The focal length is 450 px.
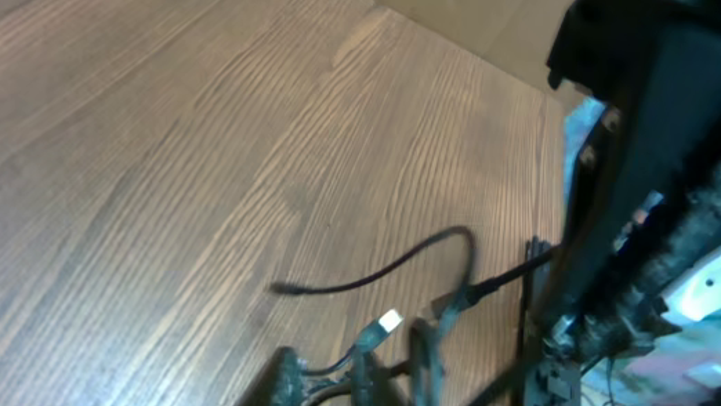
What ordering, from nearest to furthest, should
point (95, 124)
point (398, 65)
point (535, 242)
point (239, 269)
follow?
point (239, 269) < point (95, 124) < point (535, 242) < point (398, 65)

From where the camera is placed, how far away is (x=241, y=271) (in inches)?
18.13

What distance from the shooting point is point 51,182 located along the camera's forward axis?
1.428 feet

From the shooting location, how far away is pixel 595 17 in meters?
0.13

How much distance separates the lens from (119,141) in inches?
19.40

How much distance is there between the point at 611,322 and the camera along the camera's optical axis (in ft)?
0.35

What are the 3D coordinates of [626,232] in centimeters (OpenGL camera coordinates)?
(6.2, -0.7, -10.9)

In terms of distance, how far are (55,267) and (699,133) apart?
46.4cm

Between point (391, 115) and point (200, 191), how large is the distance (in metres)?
0.33

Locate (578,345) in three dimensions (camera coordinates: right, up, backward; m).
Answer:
(0.052, -0.034, -0.110)

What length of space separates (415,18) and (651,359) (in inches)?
50.88

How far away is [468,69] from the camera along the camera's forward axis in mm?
861

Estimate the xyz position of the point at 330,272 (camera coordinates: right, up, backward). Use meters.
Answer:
(-0.034, -0.078, -0.501)

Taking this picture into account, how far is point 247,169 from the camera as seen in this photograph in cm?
53.7

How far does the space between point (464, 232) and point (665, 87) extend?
0.52 meters

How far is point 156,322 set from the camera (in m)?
0.40

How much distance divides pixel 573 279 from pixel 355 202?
0.47m

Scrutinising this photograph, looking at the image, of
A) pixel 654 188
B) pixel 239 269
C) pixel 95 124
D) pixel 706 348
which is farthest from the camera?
pixel 706 348

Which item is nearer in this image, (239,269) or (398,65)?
(239,269)

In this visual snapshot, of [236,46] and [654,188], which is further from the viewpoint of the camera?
[236,46]

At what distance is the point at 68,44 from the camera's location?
0.54m

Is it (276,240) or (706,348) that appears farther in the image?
(706,348)

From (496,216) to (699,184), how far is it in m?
0.56
